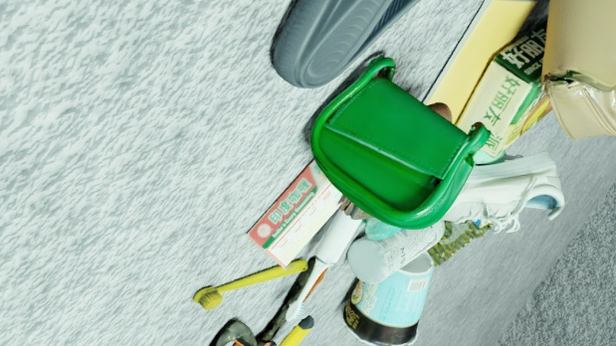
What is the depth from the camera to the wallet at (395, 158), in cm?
88.0
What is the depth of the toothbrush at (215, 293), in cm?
89.6
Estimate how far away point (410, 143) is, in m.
0.743
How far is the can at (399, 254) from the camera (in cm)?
114.2
